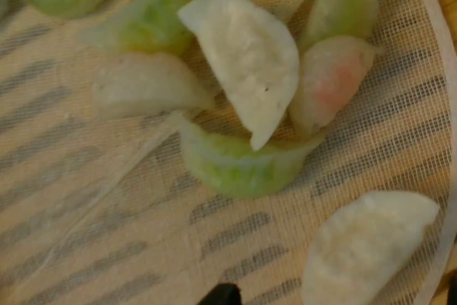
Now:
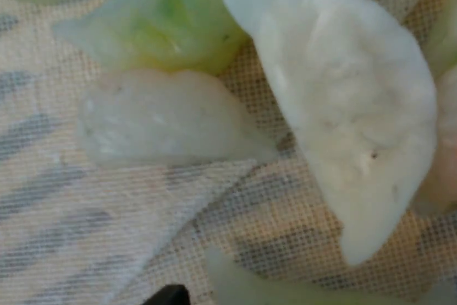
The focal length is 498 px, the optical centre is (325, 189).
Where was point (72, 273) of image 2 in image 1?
[74, 190]
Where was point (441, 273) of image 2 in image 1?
[313, 176]
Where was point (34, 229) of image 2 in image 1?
[50, 162]
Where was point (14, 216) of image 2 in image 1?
[35, 153]
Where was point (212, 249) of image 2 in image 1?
[170, 169]
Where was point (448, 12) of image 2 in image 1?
[306, 20]
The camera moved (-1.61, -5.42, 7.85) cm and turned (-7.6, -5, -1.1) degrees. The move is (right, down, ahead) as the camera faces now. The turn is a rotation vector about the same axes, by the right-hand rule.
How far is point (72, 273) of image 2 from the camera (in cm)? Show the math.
Match in image 1: (74, 190)
Lens distortion: small
Corrected for the turn = (74, 190) rotated by (7.6, 5, 1.1) degrees = (125, 120)
Disparity in y = 120 − 273 = -153 px
Pixels from centre = 120 − 189 = -69 px
Depth = (focal length × move down − pixels from centre × move ahead) ÷ disparity = (498 × (-5.42) − (-69) × 7.85) ÷ (-153) = (-2699.16 − (-541.65)) ÷ (-153) = -2157.51 ÷ (-153) = 14.1 cm
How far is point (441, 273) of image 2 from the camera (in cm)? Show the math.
Match in image 1: (313, 176)
Lens distortion: small
Corrected for the turn = (313, 176) rotated by (7.6, 5, 1.1) degrees = (358, 109)
Disparity in y = 109 − 273 = -164 px
Pixels from centre = 109 − 189 = -80 px
Depth = (focal length × move down − pixels from centre × move ahead) ÷ disparity = (498 × (-5.42) − (-80) × 7.85) ÷ (-164) = (-2699.16 − (-628)) ÷ (-164) = -2071.16 ÷ (-164) = 12.6 cm
